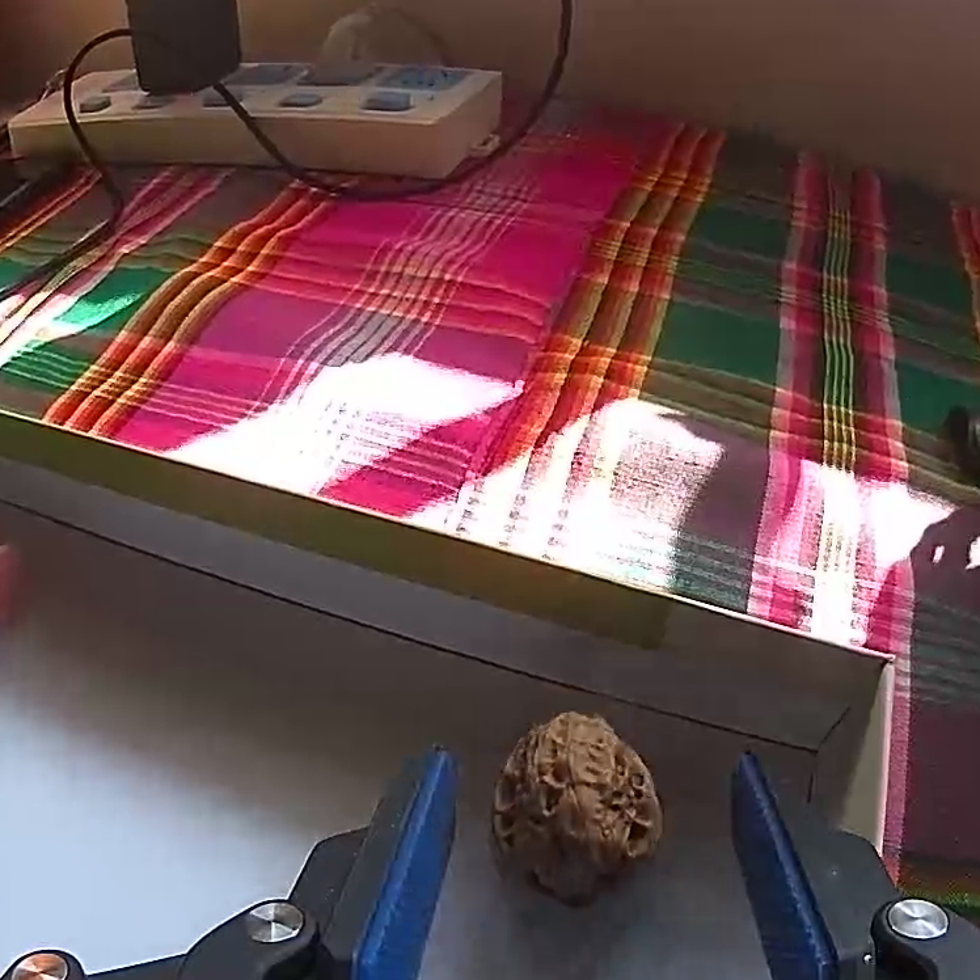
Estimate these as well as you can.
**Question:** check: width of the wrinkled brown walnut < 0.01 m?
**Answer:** No

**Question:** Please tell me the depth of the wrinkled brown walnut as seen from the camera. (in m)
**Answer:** 0.113 m

